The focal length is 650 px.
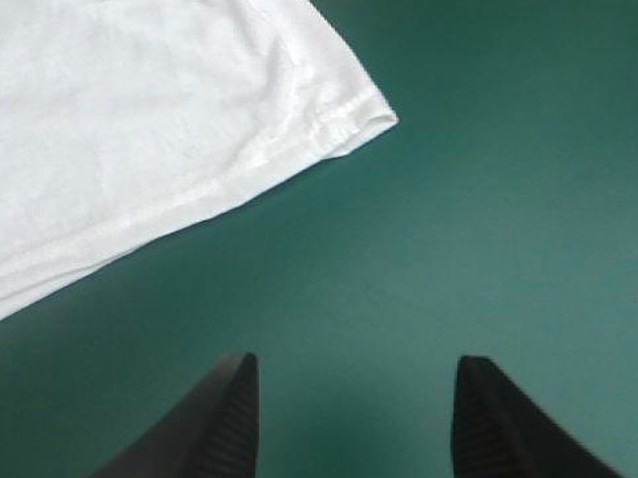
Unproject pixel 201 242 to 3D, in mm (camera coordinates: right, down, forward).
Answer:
(-53, 1, 297)

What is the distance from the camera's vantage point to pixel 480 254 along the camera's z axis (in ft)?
0.97

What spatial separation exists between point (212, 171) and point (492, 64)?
0.15 m

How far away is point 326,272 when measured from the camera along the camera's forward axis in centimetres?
29.3

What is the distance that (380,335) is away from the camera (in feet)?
0.94

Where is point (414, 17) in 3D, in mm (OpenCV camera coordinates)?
(48, -112, 328)

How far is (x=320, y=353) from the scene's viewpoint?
0.28m

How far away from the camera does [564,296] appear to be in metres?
0.29

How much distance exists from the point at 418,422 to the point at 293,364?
0.06 meters

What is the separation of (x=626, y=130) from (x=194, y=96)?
204 mm

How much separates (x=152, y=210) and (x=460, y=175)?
14.1 cm

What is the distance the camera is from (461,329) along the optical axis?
0.938 ft

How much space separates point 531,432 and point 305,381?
0.20m

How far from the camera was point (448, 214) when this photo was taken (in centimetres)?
30.0

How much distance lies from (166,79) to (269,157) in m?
0.06

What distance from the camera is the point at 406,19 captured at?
1.077 ft

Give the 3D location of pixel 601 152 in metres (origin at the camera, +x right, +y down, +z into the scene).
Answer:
(0.134, -0.041, 0.307)

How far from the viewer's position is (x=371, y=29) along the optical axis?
326 millimetres
